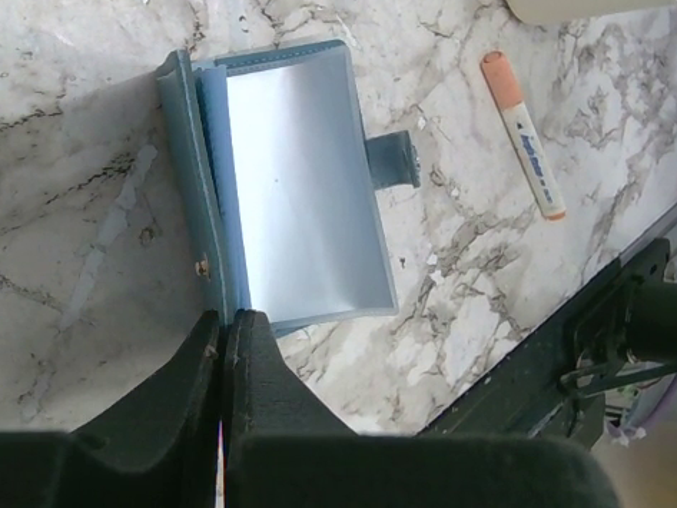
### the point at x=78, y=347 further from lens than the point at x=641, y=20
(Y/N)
N.

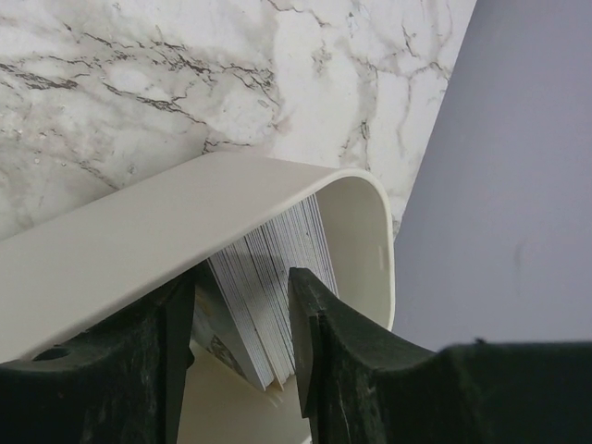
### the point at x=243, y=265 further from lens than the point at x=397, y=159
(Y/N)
N.

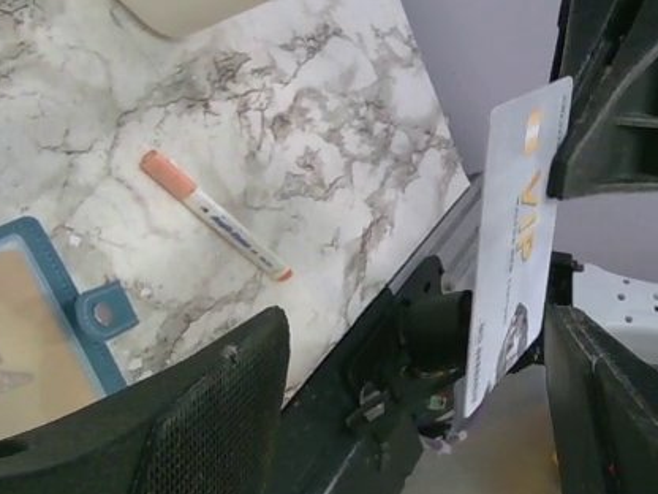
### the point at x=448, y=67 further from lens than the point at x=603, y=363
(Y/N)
Y.

